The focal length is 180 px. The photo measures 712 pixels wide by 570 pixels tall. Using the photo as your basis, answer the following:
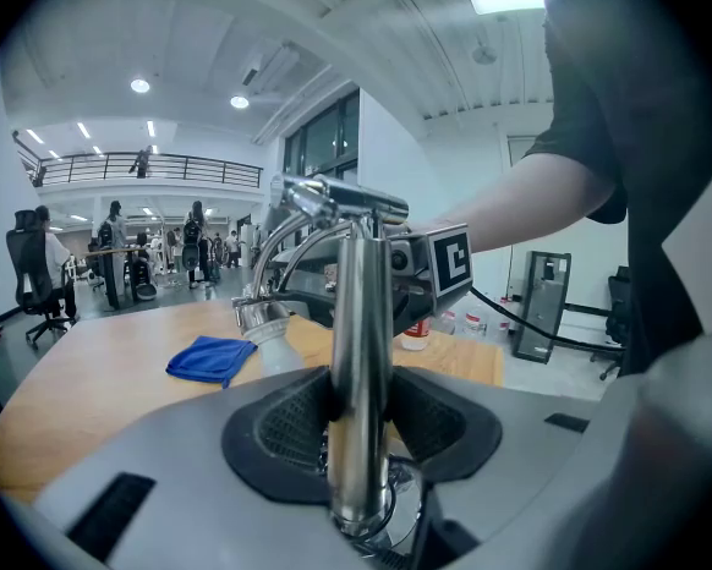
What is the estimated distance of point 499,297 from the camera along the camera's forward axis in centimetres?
197.1

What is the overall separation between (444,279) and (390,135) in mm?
3352

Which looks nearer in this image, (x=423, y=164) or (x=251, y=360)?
(x=251, y=360)

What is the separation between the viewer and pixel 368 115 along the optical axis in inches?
101.07

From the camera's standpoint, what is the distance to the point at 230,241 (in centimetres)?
484.1

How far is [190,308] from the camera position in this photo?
22.65 inches

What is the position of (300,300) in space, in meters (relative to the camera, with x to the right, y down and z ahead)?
(-0.048, 0.013, 0.157)

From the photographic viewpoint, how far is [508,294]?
6.434 feet

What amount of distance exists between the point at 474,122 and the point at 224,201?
20.618 feet

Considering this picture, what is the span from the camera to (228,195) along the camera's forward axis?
14.968ft

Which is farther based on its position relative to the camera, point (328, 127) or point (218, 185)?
point (218, 185)

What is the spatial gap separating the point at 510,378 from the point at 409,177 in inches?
108.60

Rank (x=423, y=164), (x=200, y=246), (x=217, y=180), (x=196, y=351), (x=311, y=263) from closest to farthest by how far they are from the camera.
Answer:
(x=311, y=263) < (x=196, y=351) < (x=423, y=164) < (x=200, y=246) < (x=217, y=180)

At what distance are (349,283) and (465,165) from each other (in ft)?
9.301

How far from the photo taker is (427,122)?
207.3cm

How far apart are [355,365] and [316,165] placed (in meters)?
5.061

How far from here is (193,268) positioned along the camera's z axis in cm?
244.4

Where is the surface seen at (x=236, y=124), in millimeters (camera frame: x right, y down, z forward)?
(-3612, -4802, 3890)

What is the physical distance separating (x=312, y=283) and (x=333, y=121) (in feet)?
17.015

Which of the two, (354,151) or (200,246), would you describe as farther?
(354,151)

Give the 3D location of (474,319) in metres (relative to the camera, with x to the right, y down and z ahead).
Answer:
(1.484, 0.448, 2.077)

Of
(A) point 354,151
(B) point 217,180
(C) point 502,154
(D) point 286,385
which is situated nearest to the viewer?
(D) point 286,385

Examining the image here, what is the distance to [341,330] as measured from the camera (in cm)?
9.4
